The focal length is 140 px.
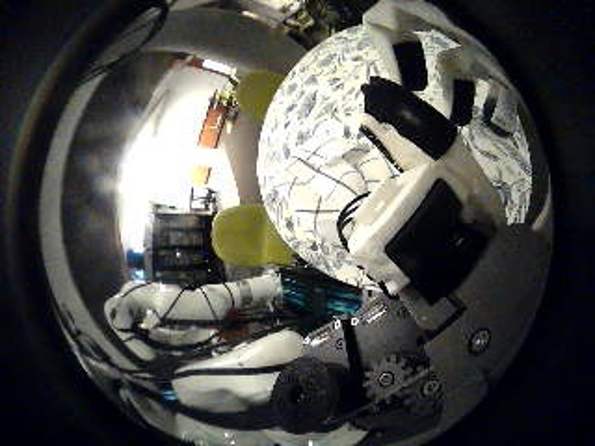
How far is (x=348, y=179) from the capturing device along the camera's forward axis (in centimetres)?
19.4

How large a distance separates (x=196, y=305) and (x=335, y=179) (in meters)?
0.441

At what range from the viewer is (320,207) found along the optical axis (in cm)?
21.4

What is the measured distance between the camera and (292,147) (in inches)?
16.96

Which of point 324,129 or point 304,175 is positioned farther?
point 324,129

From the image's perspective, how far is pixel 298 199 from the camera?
0.241m

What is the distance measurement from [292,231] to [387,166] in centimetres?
30.1

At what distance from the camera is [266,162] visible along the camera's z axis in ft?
1.787

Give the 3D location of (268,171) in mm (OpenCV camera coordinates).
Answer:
(-104, -189, 531)

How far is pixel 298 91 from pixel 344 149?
431 mm

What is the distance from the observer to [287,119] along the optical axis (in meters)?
0.460

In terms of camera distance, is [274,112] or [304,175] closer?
[304,175]

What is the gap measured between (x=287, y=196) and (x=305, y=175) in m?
0.050

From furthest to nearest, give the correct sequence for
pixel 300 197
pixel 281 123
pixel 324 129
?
pixel 281 123, pixel 324 129, pixel 300 197

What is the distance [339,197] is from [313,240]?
191mm

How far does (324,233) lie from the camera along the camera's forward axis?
0.679ft

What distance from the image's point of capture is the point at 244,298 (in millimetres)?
462

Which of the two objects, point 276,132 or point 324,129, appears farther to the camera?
point 276,132

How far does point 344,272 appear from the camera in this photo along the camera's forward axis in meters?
0.295

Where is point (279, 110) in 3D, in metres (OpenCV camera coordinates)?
(-0.066, -0.463, 0.500)

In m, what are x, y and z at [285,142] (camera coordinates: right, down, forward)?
(-0.035, -0.277, 0.461)

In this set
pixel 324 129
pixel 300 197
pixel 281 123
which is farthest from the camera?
pixel 281 123

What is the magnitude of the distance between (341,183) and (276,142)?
41.7 cm
